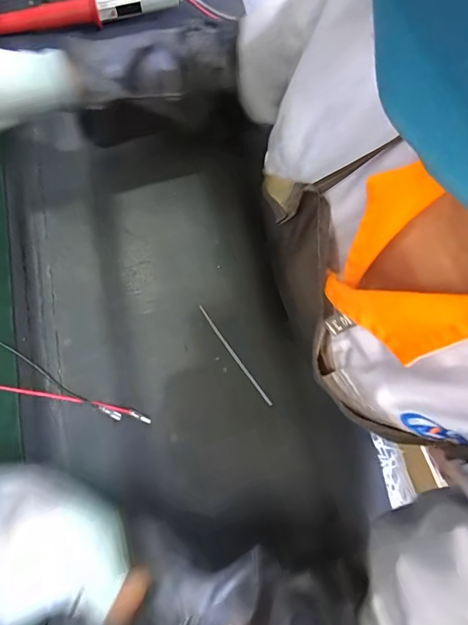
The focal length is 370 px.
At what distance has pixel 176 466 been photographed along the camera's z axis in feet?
1.28

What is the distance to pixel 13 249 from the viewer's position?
0.38 metres

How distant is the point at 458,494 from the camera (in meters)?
0.29

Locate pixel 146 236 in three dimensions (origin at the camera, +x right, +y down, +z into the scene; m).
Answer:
(-0.100, -0.088, 0.405)

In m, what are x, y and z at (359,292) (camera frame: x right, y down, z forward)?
(0.070, -0.015, 0.228)

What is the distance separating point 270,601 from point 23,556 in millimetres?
172

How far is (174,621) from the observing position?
29.0cm

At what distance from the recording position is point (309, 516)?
41.5 centimetres

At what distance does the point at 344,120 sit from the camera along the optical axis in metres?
0.22

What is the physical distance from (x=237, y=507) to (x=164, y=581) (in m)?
0.12

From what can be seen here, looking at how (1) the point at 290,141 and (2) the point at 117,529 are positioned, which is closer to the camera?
(1) the point at 290,141

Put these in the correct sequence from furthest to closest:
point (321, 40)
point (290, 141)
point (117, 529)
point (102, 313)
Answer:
point (102, 313) → point (117, 529) → point (290, 141) → point (321, 40)

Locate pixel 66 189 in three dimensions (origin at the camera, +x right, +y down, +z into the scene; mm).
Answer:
(-194, -142, 393)

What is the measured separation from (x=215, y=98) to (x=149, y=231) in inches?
6.25

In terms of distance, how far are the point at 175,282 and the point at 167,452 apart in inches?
6.62

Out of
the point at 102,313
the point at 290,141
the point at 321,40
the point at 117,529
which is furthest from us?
the point at 102,313

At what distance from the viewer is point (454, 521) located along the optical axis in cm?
25.8

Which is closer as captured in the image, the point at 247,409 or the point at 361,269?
the point at 361,269

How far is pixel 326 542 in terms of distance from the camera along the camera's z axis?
407 mm

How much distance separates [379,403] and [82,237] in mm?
320

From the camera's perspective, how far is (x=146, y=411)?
388mm

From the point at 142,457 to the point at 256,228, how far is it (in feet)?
0.86
